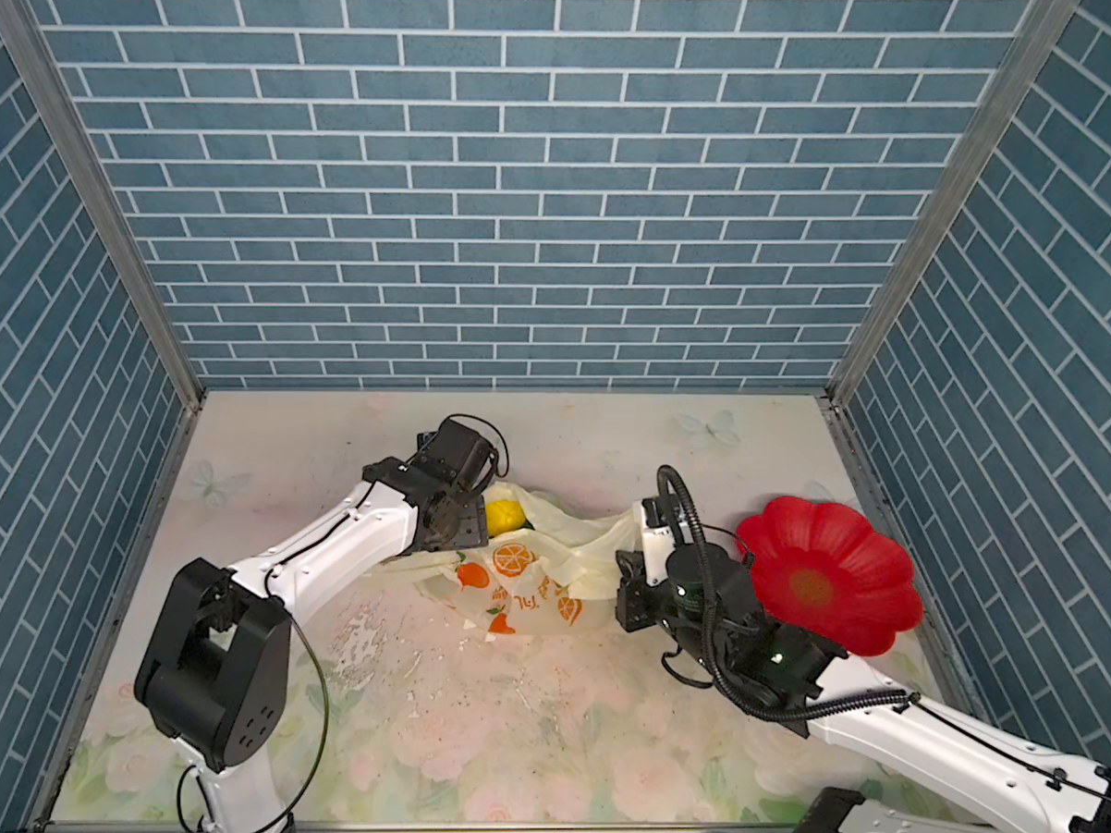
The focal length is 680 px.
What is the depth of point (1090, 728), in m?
0.756
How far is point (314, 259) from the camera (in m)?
1.054
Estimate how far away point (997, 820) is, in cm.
46.9
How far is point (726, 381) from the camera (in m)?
1.269
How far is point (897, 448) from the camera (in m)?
1.117
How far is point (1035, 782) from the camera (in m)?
0.451
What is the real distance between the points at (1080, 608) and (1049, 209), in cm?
46.8
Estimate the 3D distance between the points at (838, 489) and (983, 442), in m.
0.236
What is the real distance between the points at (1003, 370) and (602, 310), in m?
0.556
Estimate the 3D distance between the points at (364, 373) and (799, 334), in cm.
77.2
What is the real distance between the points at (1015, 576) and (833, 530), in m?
0.223
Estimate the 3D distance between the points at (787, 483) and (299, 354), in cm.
86.3
